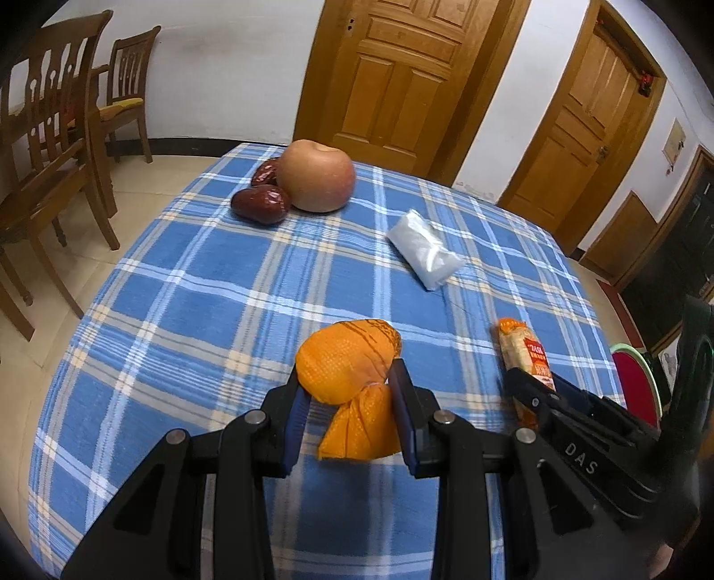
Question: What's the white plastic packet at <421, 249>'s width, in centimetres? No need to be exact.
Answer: 3 cm

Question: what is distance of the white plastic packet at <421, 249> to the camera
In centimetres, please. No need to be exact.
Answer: 21 cm

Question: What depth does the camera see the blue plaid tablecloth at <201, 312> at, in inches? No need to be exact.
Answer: 6 in

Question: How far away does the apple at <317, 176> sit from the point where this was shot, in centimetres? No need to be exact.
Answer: 21 cm

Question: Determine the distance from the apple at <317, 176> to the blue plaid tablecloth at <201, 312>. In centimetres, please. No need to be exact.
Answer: 14 cm

